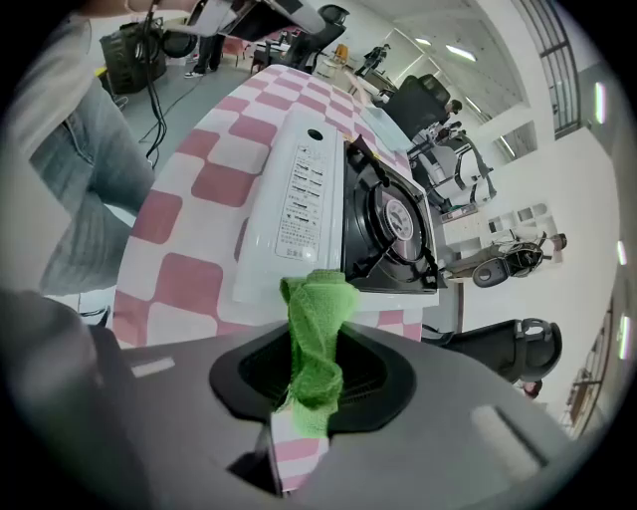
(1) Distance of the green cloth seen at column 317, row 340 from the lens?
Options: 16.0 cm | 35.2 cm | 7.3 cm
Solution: 7.3 cm
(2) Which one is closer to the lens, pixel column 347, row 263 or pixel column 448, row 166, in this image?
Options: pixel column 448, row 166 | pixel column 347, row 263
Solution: pixel column 347, row 263
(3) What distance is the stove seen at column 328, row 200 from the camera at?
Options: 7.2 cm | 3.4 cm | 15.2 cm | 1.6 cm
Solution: 15.2 cm
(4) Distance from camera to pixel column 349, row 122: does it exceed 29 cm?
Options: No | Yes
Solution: Yes
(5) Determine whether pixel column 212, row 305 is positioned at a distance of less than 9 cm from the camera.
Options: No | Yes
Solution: No
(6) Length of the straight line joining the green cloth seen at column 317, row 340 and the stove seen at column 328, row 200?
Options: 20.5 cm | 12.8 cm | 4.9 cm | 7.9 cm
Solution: 12.8 cm
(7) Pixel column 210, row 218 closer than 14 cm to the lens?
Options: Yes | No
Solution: No
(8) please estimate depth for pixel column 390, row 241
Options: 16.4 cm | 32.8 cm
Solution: 16.4 cm
